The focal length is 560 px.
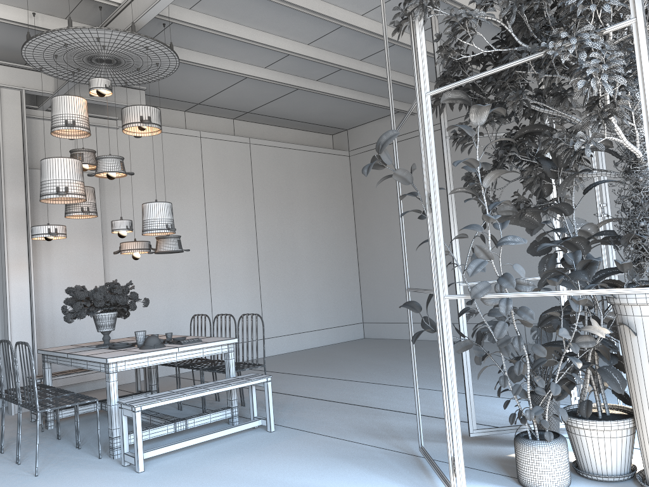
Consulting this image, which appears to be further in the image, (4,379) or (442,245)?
(4,379)

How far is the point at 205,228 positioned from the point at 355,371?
11.4ft

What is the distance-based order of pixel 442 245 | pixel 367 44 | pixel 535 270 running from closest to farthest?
pixel 442 245 → pixel 367 44 → pixel 535 270

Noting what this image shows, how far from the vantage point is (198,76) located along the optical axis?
8120 mm

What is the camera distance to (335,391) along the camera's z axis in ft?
20.9

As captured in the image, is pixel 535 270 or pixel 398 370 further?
pixel 535 270

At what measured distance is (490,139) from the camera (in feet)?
12.0

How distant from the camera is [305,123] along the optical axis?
36.2 feet

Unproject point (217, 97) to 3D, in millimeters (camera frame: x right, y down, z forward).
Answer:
(-1731, -2358, 9112)

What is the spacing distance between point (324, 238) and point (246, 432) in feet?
20.9

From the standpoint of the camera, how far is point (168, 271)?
8.68 metres

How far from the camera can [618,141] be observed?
2.94 m

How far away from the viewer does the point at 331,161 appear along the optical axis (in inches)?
446

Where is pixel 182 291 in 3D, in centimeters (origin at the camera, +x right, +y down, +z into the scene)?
(-223, 75, 880)

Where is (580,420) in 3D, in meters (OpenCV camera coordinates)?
(1.48, 1.02, 3.24)

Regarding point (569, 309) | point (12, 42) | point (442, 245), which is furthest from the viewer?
point (12, 42)

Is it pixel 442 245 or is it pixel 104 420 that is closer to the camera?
pixel 442 245

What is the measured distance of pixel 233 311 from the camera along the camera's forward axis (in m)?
9.40

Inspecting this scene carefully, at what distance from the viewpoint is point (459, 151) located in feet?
32.0

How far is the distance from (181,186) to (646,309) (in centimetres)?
732

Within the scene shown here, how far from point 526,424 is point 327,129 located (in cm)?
906

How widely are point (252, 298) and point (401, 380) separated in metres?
3.77

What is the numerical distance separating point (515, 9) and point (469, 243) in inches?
277
